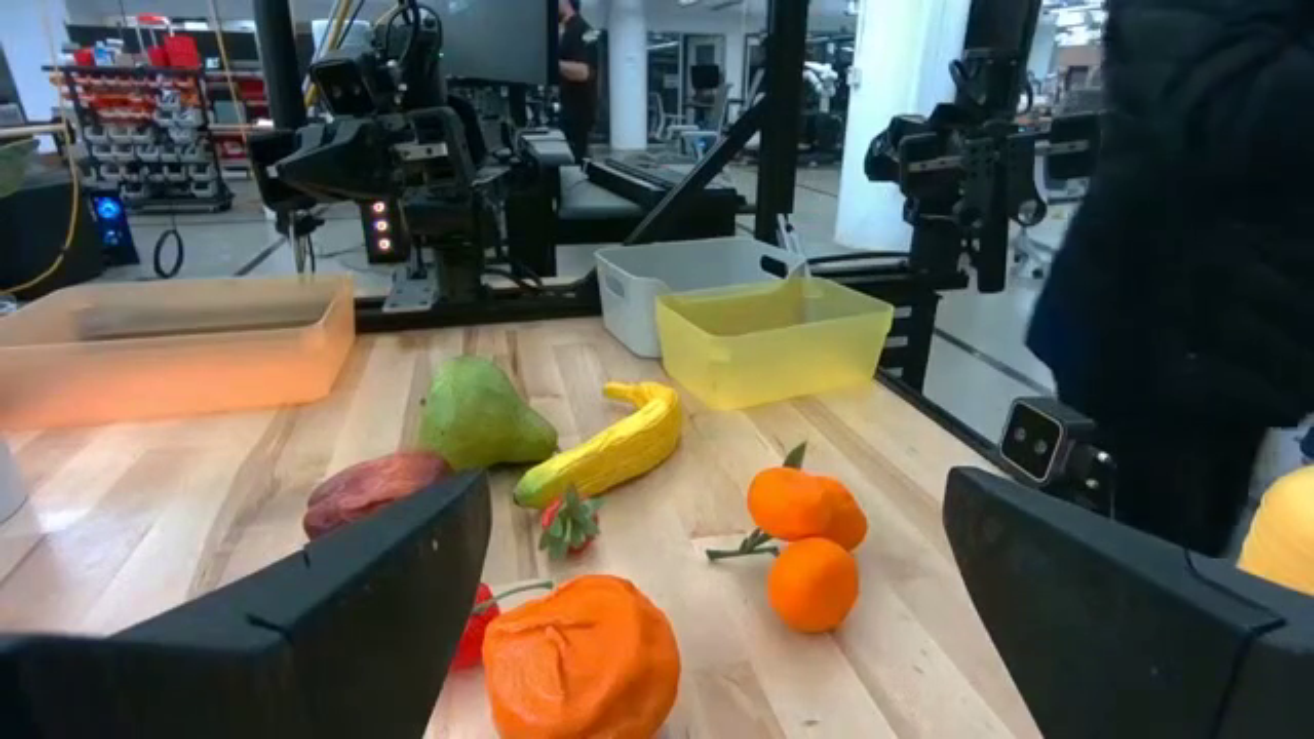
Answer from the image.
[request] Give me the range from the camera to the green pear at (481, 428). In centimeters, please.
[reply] 42.5 centimeters.
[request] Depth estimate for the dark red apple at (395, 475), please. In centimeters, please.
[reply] Somewhere near 34.1 centimeters.
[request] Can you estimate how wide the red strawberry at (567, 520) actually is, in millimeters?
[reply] 30 millimeters wide.
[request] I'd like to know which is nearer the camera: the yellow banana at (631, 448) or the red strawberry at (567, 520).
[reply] The red strawberry is the nearer one.
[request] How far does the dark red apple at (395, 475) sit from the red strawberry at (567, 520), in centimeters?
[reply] My estimate is 9.2 centimeters.
